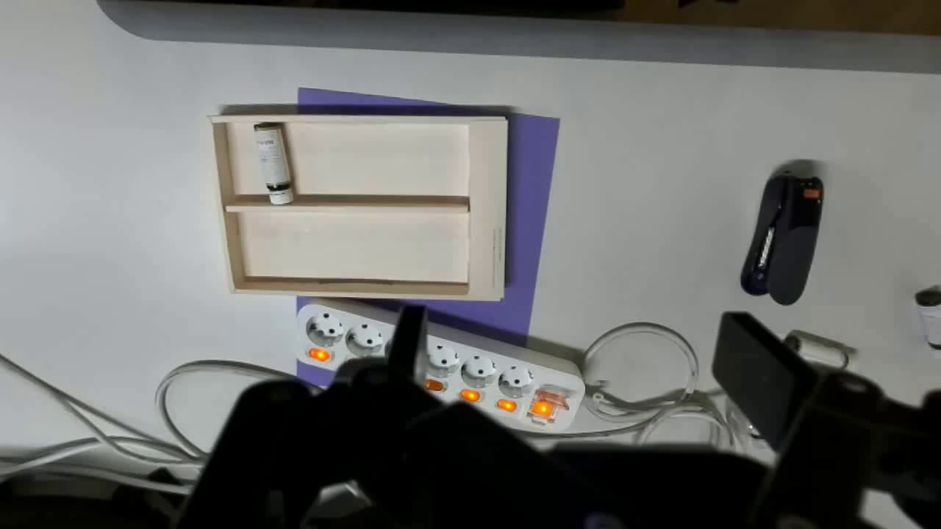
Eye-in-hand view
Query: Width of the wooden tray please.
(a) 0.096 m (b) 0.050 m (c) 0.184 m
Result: (c) 0.184 m
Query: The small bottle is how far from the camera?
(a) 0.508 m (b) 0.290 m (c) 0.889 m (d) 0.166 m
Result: (a) 0.508 m
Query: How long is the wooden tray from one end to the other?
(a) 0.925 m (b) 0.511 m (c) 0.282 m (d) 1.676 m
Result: (c) 0.282 m
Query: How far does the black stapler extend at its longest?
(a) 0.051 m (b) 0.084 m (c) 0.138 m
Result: (c) 0.138 m
